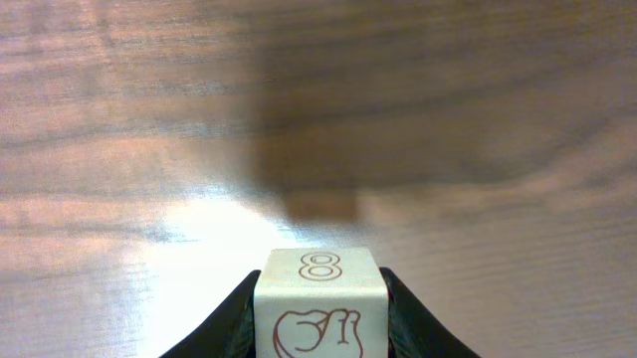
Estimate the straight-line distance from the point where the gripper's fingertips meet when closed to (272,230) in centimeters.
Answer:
4.4

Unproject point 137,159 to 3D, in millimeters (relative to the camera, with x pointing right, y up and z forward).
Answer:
(-69, 7, 125)

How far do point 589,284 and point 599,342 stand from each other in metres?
0.03

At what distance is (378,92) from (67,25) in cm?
11.7

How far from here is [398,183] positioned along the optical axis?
0.433 ft

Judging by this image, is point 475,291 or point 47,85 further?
point 475,291

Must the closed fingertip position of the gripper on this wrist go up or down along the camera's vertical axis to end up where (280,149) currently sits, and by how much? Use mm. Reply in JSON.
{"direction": "up", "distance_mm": 46}

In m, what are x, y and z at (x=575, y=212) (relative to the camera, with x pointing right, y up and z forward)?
(0.113, -0.015, 0.139)

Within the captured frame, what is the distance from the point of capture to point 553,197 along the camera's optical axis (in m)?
0.14

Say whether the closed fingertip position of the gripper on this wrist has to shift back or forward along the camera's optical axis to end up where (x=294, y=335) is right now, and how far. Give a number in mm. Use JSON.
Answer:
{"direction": "back", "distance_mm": 19}

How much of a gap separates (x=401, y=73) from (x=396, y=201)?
0.05 m

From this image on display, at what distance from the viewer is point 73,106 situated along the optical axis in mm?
120

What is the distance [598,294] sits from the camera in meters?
0.15

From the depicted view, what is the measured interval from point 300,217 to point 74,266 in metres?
0.09

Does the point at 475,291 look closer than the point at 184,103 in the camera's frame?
No

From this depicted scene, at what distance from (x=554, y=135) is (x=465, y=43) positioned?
5.4cm

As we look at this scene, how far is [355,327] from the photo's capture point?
0.249ft

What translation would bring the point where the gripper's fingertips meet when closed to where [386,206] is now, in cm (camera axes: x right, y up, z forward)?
(3.0, 2.3, 3.9)

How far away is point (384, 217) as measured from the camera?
13.4cm

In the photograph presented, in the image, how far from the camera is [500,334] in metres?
0.15

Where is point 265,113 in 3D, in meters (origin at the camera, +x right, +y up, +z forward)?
(-0.019, 0.025, 0.125)

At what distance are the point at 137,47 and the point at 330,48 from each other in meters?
0.07

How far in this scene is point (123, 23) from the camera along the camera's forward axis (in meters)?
0.12

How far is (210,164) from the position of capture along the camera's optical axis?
0.13 m
